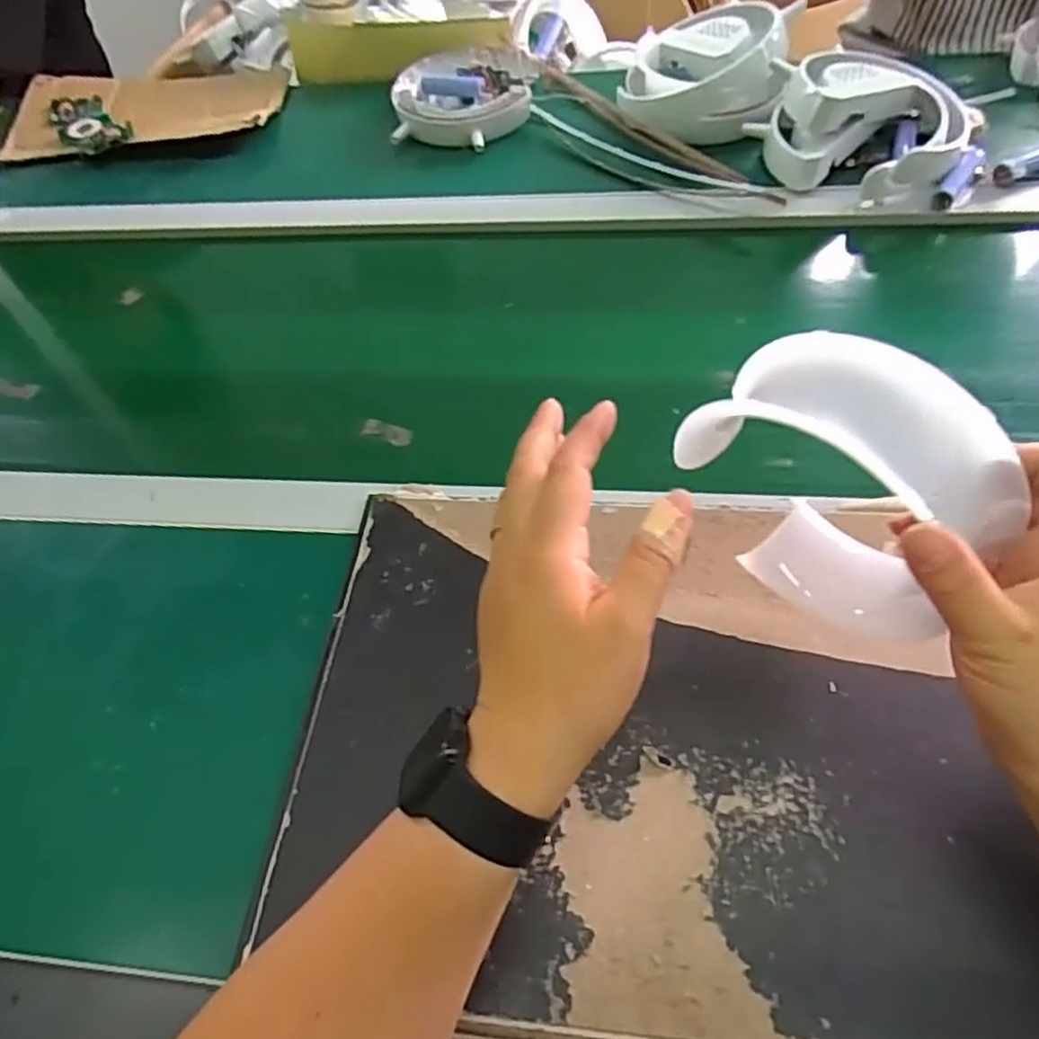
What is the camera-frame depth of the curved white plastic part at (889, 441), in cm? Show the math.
Edges: (682, 420), (945, 632)
True size across the line of sight ~ 16.0 cm
Apparent size = sqrt((945 - 682)**2 + (632 - 420)**2) = 338 px
Focal length ~ 710 px
Depth = focal length * true size / apparent size = 710 * 16.0 / 338 = 33.6 cm
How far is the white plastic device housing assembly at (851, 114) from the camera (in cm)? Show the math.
Edges: (745, 126), (961, 162)
True size across the line of sight ~ 19.3 cm
Apparent size = sqrt((961 - 745)**2 + (162 - 126)**2) = 219 px
Depth = focal length * true size / apparent size = 710 * 19.3 / 219 = 62.6 cm
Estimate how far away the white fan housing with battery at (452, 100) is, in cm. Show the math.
Edges: (390, 100), (531, 100)
True size across the line of sight ~ 14.8 cm
Apparent size = 531 - 390 = 141 px
Depth = focal length * true size / apparent size = 710 * 14.8 / 141 = 74.5 cm
